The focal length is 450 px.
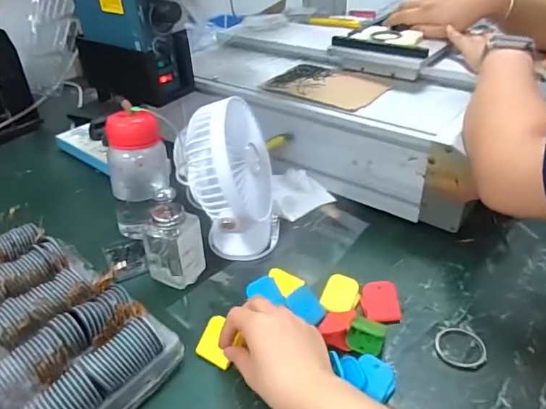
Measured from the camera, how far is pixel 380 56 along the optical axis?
675 mm

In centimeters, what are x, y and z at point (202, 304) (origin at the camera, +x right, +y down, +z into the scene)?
(-8.8, 12.5, 56.0)

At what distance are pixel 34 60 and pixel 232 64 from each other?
1.871 ft

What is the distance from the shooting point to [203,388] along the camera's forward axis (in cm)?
43.2

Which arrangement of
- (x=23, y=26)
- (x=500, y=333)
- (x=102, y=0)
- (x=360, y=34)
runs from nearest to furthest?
(x=500, y=333), (x=102, y=0), (x=360, y=34), (x=23, y=26)

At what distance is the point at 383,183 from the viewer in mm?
596

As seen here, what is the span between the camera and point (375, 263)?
1.842 ft

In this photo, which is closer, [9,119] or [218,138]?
[218,138]

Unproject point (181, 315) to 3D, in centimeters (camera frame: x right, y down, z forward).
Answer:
(-10.8, 13.1, 52.8)

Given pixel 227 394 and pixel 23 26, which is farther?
pixel 23 26

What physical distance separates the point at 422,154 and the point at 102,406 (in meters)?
0.430

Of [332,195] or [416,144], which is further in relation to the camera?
[332,195]

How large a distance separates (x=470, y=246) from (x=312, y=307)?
228 millimetres

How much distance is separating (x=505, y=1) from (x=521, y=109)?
0.284 meters

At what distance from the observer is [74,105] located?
100.8 cm

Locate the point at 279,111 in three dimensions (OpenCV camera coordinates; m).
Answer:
(0.010, -0.133, 0.645)

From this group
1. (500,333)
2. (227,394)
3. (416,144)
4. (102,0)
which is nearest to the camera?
(227,394)

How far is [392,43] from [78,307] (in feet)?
1.807

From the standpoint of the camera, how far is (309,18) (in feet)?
3.176

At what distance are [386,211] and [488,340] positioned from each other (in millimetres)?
205

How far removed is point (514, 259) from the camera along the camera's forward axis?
0.568 metres

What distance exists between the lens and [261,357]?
1.232ft

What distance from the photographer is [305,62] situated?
747mm
